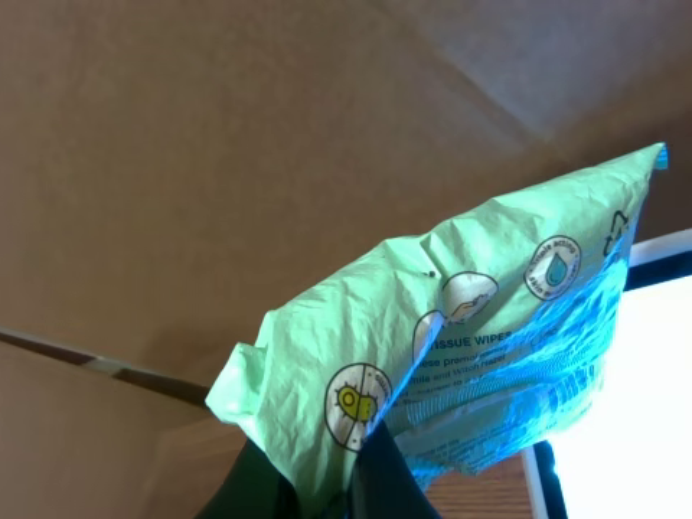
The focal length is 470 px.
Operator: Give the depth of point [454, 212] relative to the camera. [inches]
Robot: 8.5
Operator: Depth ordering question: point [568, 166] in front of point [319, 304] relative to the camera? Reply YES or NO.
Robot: NO
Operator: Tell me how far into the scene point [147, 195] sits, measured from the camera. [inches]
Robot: 9.3
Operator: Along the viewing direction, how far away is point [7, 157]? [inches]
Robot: 8.9
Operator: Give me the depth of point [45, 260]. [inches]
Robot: 13.7
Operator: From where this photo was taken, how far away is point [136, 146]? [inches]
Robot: 8.1
